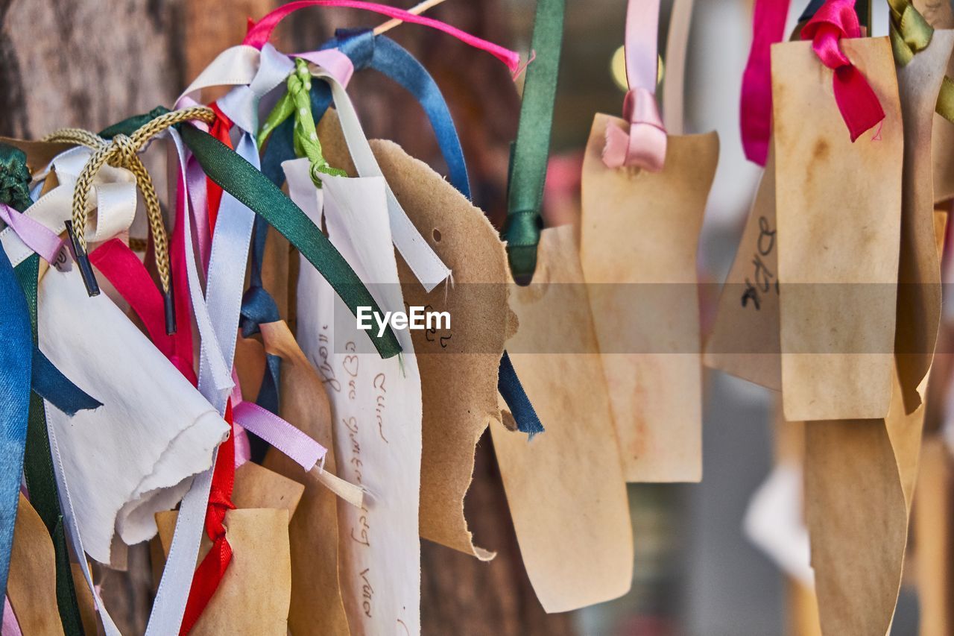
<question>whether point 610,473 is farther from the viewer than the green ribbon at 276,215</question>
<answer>yes</answer>
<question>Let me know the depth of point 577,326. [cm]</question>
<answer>37.4</answer>
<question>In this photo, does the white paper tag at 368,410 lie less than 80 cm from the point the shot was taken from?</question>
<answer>yes</answer>
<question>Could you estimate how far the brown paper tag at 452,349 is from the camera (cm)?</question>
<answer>32.4</answer>
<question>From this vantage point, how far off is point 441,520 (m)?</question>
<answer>0.341</answer>
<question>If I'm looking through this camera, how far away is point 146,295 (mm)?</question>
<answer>339</answer>
